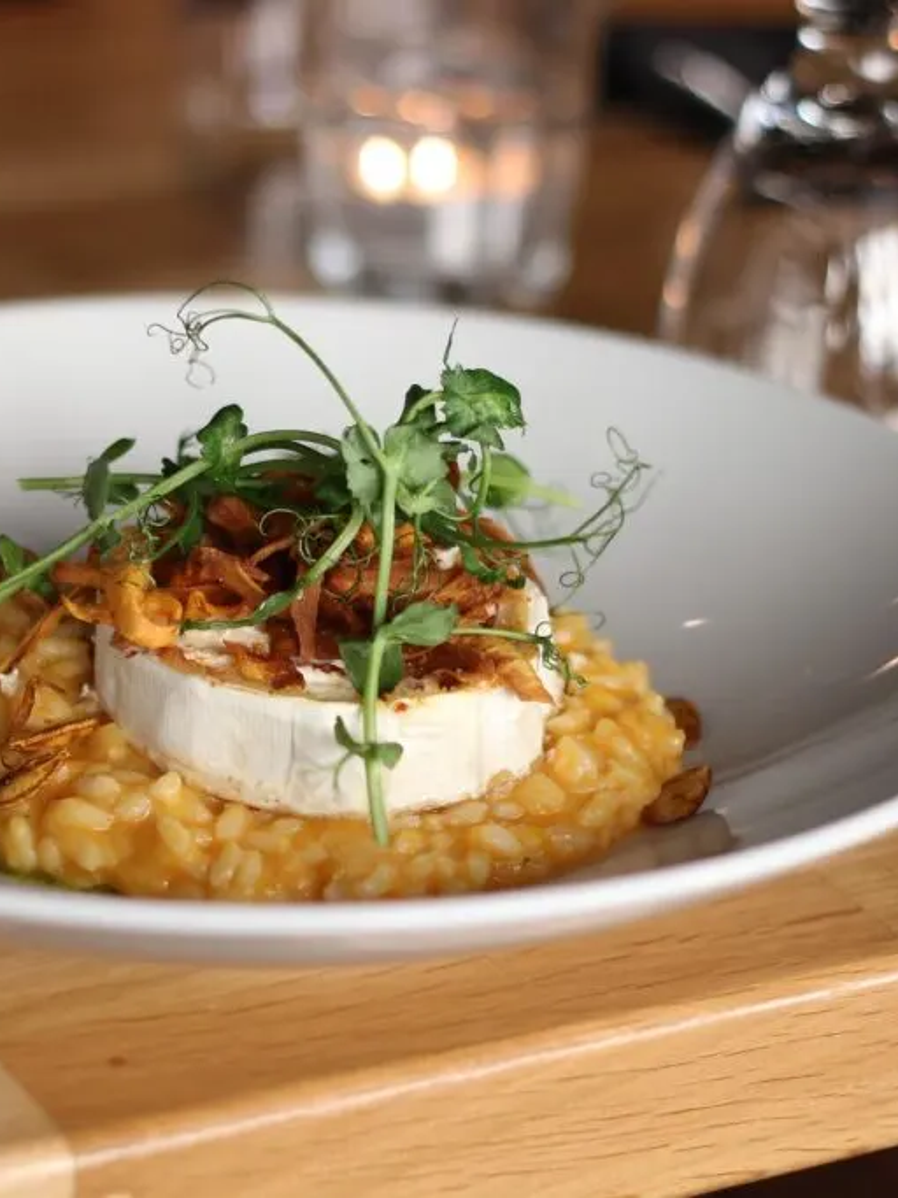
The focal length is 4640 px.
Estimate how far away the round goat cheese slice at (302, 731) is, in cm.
82.7
